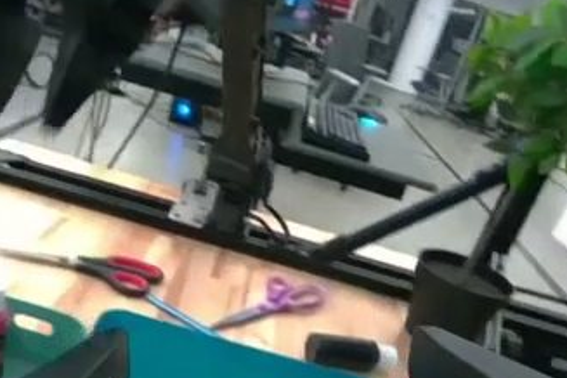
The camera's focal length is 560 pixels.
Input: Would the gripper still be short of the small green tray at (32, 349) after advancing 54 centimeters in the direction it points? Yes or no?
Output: No.
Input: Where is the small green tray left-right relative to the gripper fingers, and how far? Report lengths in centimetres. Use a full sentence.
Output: The off-center distance of the small green tray from the gripper centerline is 17.4 centimeters to the left.
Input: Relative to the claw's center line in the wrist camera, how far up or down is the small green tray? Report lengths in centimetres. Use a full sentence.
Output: The up/down offset of the small green tray from the tool axis, in the gripper's frame, is 18.8 centimeters down.
